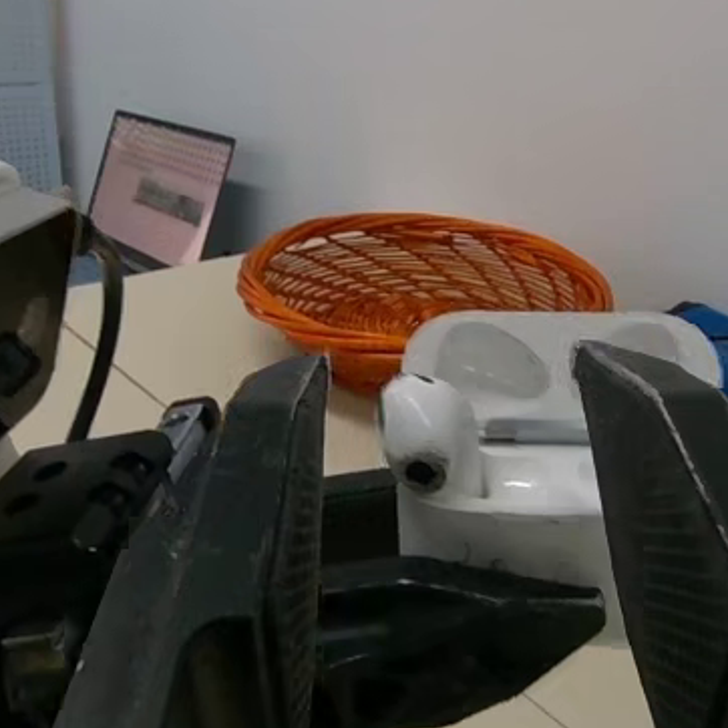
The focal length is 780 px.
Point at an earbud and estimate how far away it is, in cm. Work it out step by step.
Pixel: (423, 413)
Edge pixels: (420, 376), (438, 491)
Size in the image = sqrt((438 - 420)^2 + (491 - 376)^2) = 116 px
Actual size: about 1.8 cm
Distance = focal length * actual size / size in the image = 780 * 1.8 / 116 = 12.1 cm
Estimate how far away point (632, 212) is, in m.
0.69
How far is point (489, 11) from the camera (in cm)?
75.5
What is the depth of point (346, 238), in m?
0.74
